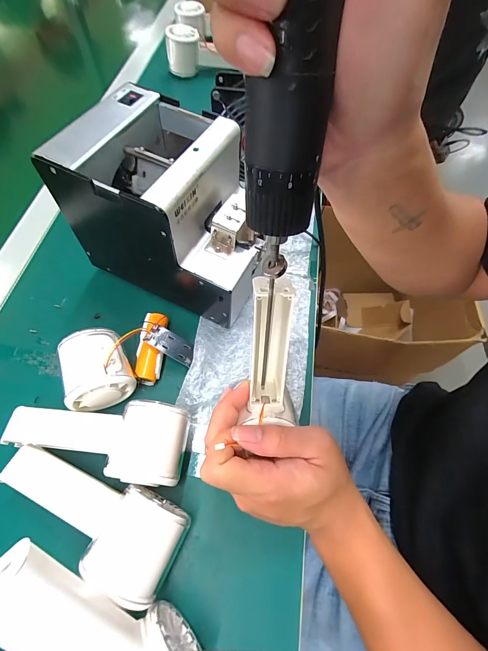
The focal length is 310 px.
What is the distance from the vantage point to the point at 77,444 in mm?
262

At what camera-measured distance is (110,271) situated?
0.36 meters

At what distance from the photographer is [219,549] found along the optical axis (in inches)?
10.02

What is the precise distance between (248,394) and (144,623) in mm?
160

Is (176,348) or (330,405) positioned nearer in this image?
(176,348)

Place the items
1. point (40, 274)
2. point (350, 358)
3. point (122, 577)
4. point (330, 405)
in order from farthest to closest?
point (350, 358) > point (330, 405) > point (40, 274) > point (122, 577)

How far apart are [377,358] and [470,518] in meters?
0.52

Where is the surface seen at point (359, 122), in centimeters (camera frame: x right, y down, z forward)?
(4.7, -8.3, 12.7)

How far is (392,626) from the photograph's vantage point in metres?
0.21

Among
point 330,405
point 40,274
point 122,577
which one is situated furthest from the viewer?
point 330,405

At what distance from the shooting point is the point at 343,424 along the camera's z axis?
0.46 m

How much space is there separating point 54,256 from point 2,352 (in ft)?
0.40

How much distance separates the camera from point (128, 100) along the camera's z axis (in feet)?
0.92

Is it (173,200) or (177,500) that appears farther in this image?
(177,500)

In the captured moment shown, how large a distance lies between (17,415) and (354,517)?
0.29 meters

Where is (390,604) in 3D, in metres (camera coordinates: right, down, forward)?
(0.101, 0.192, 0.214)

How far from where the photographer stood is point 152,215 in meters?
0.23

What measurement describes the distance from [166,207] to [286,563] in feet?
0.97

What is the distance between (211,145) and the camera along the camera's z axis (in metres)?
0.26

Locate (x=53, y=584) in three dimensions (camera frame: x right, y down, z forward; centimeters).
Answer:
(-9.9, 13.5, 16.2)

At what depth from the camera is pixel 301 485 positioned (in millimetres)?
201

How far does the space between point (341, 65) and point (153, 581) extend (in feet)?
0.98

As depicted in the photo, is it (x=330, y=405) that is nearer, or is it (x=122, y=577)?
(x=122, y=577)
